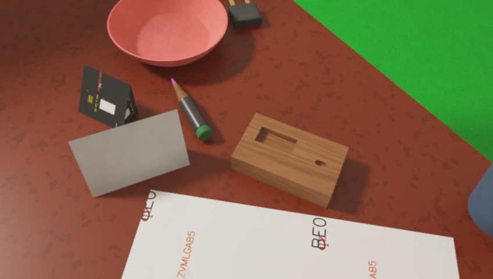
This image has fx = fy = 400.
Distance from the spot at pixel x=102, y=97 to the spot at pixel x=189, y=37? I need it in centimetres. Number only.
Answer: 15.3
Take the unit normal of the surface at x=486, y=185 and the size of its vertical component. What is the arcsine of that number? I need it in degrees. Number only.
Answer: 7
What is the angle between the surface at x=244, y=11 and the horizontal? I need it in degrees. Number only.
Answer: 0
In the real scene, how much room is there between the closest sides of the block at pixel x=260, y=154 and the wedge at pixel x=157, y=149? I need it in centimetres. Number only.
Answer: 4.3
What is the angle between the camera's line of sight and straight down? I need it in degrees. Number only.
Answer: 35
